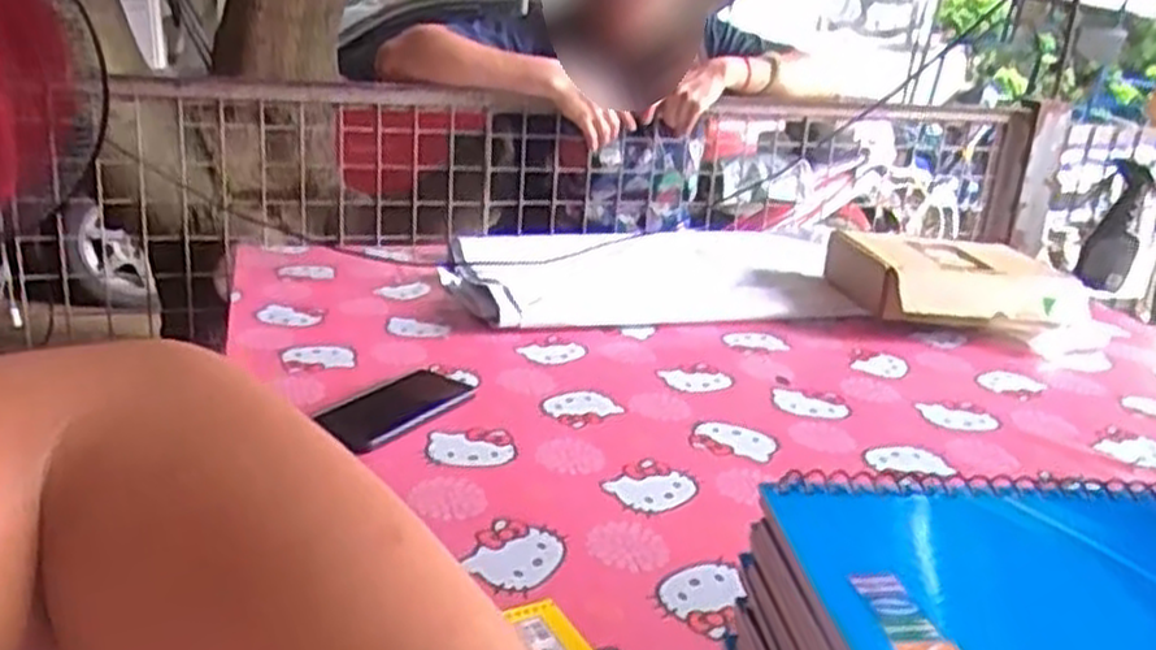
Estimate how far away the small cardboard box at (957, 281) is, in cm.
135.3
